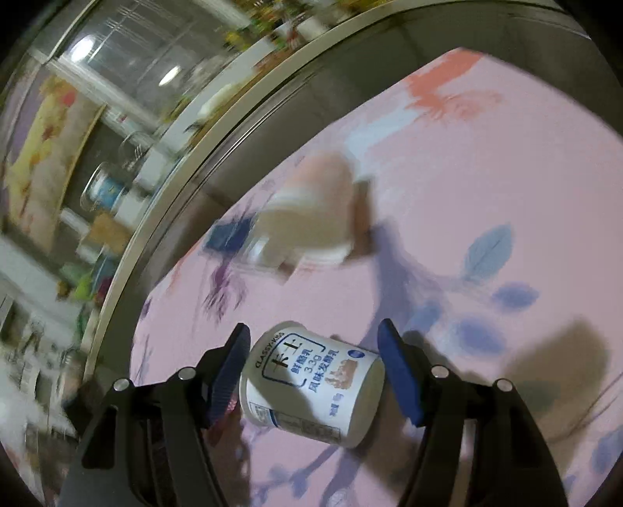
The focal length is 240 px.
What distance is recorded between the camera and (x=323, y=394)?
0.322 ft

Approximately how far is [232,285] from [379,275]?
0.20 metres

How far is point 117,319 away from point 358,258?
98.8 cm

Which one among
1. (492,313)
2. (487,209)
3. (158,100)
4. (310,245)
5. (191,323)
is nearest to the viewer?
(492,313)

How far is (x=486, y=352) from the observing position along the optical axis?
0.10 meters

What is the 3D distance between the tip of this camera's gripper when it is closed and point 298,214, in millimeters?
78

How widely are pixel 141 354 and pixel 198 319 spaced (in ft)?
1.23

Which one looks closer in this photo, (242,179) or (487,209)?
(487,209)

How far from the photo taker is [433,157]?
176mm

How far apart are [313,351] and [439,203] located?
13.6 cm

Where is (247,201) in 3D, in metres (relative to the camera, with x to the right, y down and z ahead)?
(-0.119, -0.115, 0.400)

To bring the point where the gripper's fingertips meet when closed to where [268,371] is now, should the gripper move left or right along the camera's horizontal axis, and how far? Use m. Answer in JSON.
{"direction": "left", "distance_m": 0.024}

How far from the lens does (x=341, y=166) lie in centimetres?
18.4

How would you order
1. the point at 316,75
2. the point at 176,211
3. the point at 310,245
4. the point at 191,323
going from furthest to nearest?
1. the point at 176,211
2. the point at 316,75
3. the point at 191,323
4. the point at 310,245

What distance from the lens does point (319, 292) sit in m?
0.20

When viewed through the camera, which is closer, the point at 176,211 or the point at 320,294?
the point at 320,294

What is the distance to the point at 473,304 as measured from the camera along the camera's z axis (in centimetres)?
11.5

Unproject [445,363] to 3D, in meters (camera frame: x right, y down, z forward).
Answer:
(0.074, 0.054, 0.113)

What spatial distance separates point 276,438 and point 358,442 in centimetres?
8.7

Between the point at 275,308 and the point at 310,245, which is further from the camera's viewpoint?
the point at 275,308

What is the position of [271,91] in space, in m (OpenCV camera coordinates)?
(-0.104, -0.428, 0.465)

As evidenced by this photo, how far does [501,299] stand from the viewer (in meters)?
0.10

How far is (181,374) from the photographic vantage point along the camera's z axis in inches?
2.78

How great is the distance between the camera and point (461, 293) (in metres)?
0.12

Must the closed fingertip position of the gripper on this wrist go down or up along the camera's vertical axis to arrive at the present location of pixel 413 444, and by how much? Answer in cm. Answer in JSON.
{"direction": "down", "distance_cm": 6.5}

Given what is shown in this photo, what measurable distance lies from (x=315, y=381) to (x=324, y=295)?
9.5 cm

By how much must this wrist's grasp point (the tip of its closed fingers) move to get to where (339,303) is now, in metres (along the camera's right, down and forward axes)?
(0.018, -0.009, 0.050)
